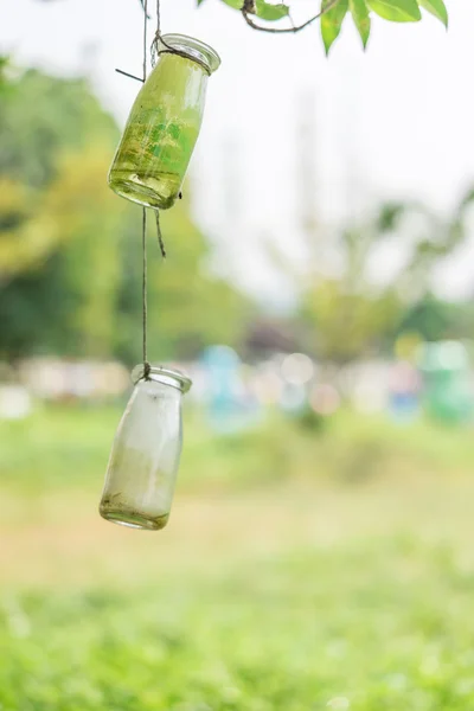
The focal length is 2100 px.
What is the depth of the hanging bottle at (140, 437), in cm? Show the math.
Edge pixels: (165, 368), (130, 527)
True span ~ 11.1 cm
Span in the image = sqrt((165 - 130)**2 + (527 - 368)**2) = 163 px
Distance from the camera = focal length * true span / span in the image = 2100 * 11.1 / 163 = 143.0 cm
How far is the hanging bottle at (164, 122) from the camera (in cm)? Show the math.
Edge pixels: (193, 38), (138, 205)
True span ~ 11.4 cm
Span in the image = sqrt((193 - 138)**2 + (205 - 38)**2) = 176 px
Distance from the camera = focal length * true span / span in the image = 2100 * 11.4 / 176 = 136.0 cm
